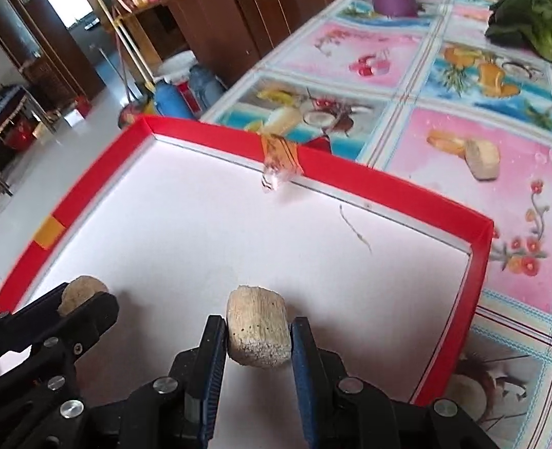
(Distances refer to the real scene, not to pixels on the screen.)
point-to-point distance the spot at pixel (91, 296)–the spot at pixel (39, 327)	36 millimeters.
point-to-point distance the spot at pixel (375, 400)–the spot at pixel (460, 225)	100 millimeters.
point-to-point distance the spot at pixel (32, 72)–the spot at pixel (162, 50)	2772 millimeters.
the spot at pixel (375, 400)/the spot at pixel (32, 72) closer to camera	The spot at pixel (375, 400).
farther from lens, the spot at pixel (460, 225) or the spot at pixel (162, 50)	The spot at pixel (162, 50).
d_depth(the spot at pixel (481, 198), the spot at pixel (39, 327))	33 millimeters.
